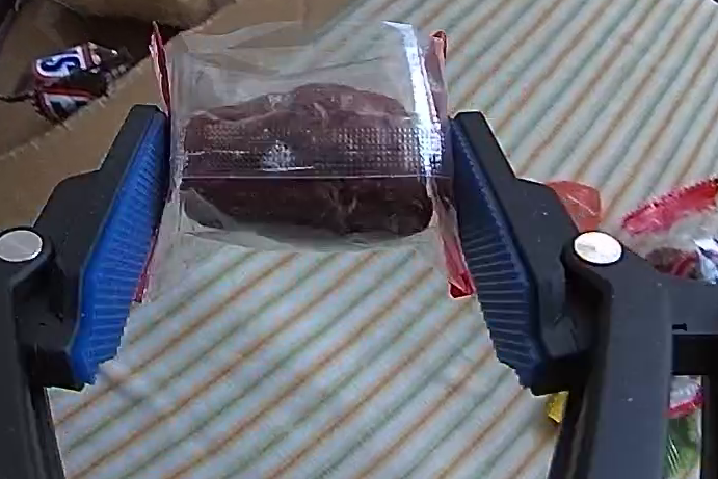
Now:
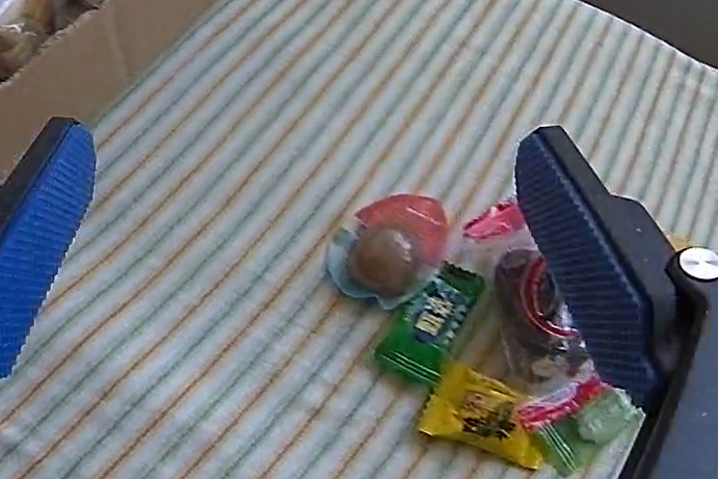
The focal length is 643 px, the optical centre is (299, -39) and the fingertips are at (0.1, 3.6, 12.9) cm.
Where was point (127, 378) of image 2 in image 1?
[272, 338]
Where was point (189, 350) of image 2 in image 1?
[340, 315]
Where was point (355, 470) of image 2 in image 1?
[481, 450]
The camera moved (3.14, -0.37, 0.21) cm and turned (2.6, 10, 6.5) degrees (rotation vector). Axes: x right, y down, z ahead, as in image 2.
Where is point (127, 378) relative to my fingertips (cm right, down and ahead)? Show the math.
Same point in image 1: (272, 338)
Lens distortion: too large to triangulate
Depth ~ 17.4 cm
Right of the camera ~ -5.7 cm
Down from the camera ~ 13.8 cm
From the fingertips = (right, down, depth) - fingertips = (-5.7, 13.8, 17.4) - (0.1, 3.6, 12.9) = (-5.8, 10.2, 4.5) cm
Between the fingers? no
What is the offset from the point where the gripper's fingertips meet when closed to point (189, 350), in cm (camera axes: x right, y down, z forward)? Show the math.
Same point in image 1: (340, 315)
Lens distortion: too large to triangulate
Depth ~ 18.6 cm
Right of the camera ~ -3.7 cm
Down from the camera ~ 13.2 cm
From the fingertips = (right, down, depth) - fingertips = (-3.7, 13.2, 18.6) - (0.1, 3.6, 12.9) = (-3.8, 9.6, 5.7) cm
Between the fingers? no
